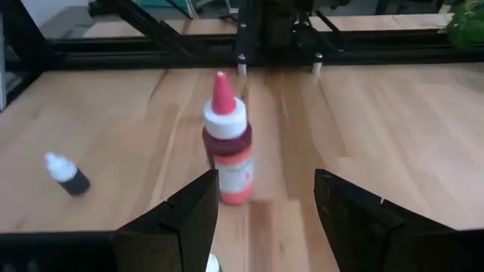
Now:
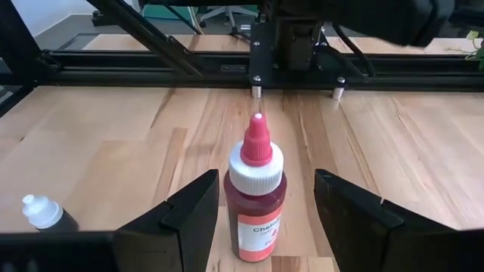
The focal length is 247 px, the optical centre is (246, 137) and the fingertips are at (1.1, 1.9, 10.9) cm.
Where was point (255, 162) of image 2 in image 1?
[223, 113]
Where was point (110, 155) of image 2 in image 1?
[113, 128]
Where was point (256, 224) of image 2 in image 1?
[229, 164]
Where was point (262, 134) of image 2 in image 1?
[228, 91]
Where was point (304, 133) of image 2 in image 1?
[284, 106]
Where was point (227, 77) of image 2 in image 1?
[215, 57]
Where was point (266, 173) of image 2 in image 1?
[232, 120]
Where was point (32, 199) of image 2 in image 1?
[53, 156]
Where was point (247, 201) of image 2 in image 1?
[220, 144]
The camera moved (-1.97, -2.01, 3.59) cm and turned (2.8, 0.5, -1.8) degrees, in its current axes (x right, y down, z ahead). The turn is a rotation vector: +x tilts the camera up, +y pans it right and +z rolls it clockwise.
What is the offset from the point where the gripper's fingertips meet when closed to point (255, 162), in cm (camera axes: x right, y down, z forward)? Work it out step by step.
Match in image 1: (223, 113)
Lens distortion: small
Without the rotation = (223, 113) rotated by (-2.8, -0.5, 1.8) degrees = (221, 124)
Shift in y = 124 - 162 = -38 px
Pixels from centre = 124 - 137 = -13 px
Depth = (focal length · move down - pixels from centre · move ahead) / shift = (247 · (-2.01) - (-13) · 3.59) / (-38) = (-496.47 - (-46.67)) / (-38) = -449.8 / (-38) = 11.8 cm
Right of the camera = (x - centre x) · depth / focal length = (255 - 246) · 11.8 / 247 = 0.4 cm
Down from the camera = (y - centre y) · depth / focal length = (162 - 137) · 11.8 / 247 = 1.2 cm
Offset = (right, down, depth) - fingertips = (0.4, 1.2, 11.8) - (1.1, 1.9, 10.9) = (-0.7, -0.7, 0.9) cm
Would closing now pinch that exact spot? maybe
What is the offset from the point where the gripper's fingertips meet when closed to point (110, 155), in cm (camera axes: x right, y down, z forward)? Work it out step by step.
Match in image 1: (113, 128)
Lens distortion: small
Without the rotation = (113, 128) rotated by (-2.8, -0.5, 1.8) degrees = (111, 136)
Shift in y = 136 - 155 = -19 px
Pixels from centre = 136 - 137 = -1 px
Depth = (focal length · move down - pixels from centre · move ahead) / shift = (247 · (-2.01) - (-1) · 3.59) / (-19) = (-496.47 - (-3.59)) / (-19) = -492.88 / (-19) = 25.9 cm
Right of the camera = (x - centre x) · depth / focal length = (110 - 246) · 25.9 / 247 = -14.3 cm
Down from the camera = (y - centre y) · depth / focal length = (155 - 137) · 25.9 / 247 = 1.9 cm
Offset = (right, down, depth) - fingertips = (-14.3, 1.9, 25.9) - (1.1, 1.9, 10.9) = (-15.4, 0.0, 15.0) cm
Would closing now pinch that exact spot? no
